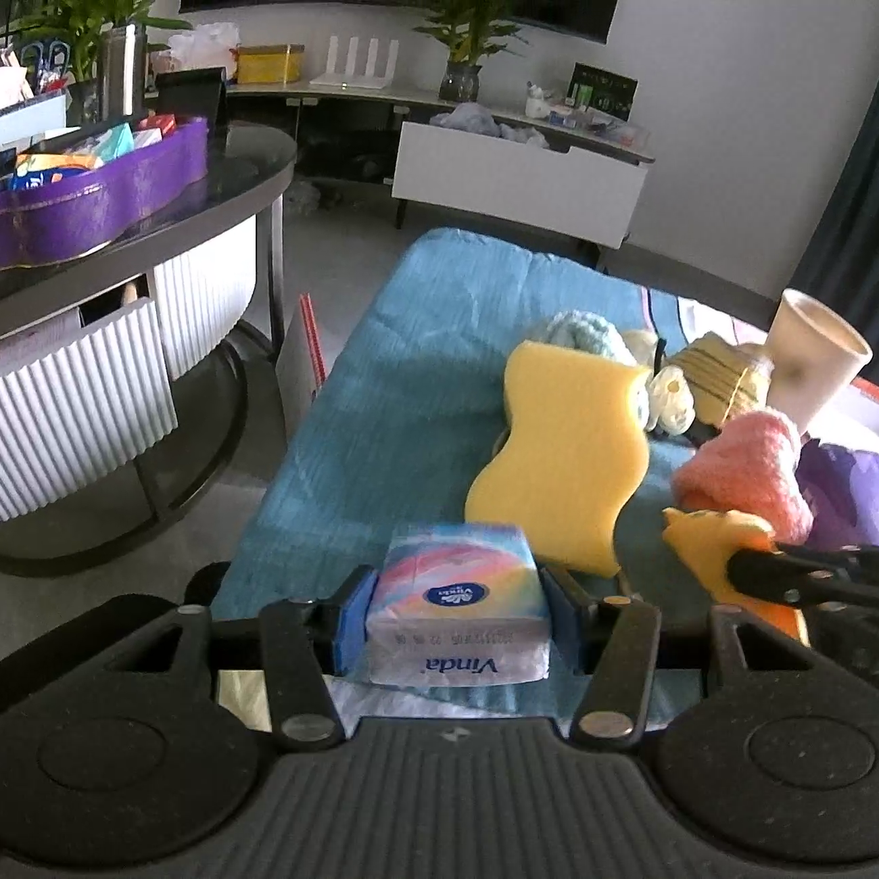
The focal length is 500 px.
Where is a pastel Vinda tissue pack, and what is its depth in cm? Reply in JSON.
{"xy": [459, 608], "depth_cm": 12.0}
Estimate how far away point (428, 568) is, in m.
0.14
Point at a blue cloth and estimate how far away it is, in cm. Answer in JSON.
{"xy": [366, 418], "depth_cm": 26.7}
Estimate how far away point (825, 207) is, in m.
1.21
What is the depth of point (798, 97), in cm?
97.0
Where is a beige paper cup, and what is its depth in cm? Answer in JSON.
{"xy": [811, 366], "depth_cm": 28.6}
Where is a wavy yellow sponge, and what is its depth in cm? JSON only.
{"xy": [562, 466], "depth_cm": 20.4}
